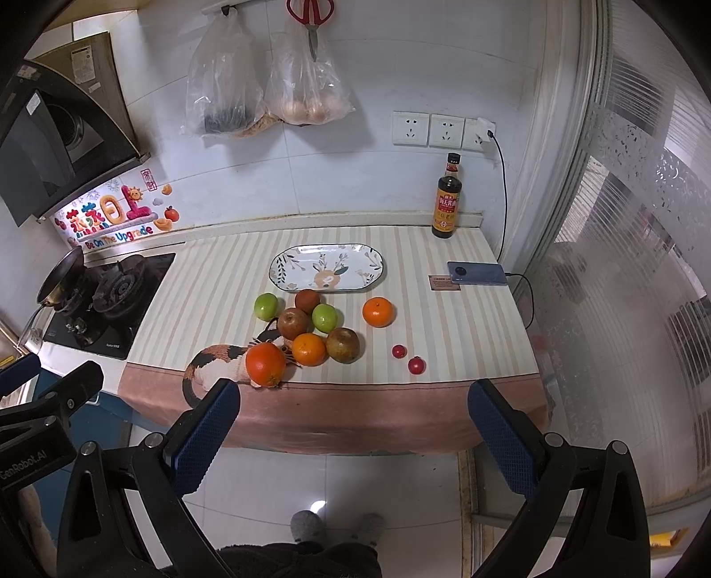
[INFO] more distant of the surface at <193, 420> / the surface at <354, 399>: The surface at <354, 399>.
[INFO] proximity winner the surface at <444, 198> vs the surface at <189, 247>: The surface at <444, 198>.
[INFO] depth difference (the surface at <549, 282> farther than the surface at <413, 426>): 14.6 centimeters.
